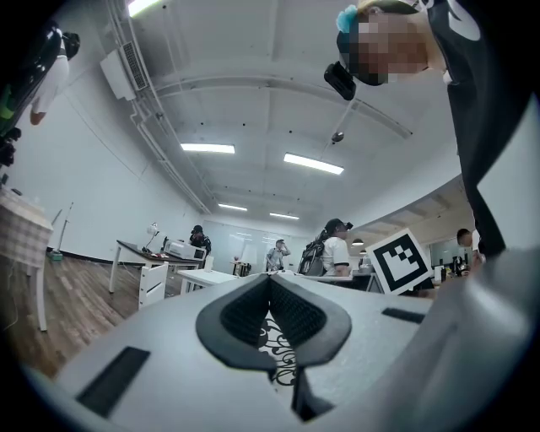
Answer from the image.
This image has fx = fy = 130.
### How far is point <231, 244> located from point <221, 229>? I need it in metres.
0.86 metres

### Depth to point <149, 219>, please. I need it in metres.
2.79 metres

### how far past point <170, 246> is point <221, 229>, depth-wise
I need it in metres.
3.98 metres

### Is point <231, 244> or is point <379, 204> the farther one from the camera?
point <231, 244>

